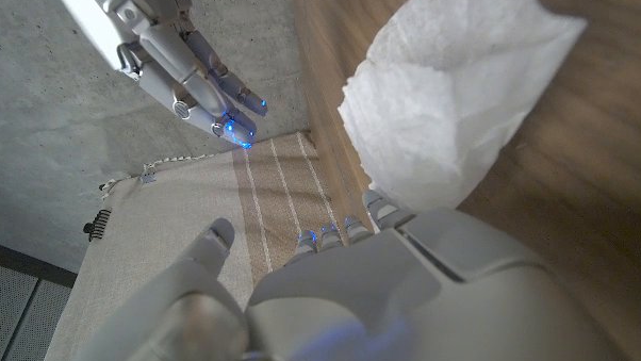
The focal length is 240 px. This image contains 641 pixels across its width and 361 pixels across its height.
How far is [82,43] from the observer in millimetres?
646

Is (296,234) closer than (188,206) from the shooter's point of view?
Yes

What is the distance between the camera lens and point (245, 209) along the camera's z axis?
2.634 ft

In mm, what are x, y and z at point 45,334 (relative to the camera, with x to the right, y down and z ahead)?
(-1391, 717, 1144)

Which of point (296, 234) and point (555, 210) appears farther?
point (296, 234)

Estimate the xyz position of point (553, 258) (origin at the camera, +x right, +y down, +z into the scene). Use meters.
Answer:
(0.085, 0.026, 0.089)

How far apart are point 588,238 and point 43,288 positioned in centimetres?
203.8

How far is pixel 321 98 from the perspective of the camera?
22.00 inches

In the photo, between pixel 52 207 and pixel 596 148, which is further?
pixel 52 207

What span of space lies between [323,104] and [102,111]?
0.767m

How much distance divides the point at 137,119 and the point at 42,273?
1.184 metres

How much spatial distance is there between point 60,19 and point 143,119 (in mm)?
294

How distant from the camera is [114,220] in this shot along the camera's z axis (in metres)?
0.834

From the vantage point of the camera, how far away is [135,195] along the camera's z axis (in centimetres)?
90.0

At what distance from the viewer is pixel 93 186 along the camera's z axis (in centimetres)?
98.7

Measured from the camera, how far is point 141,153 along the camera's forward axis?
3.050 feet

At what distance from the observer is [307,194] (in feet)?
2.661
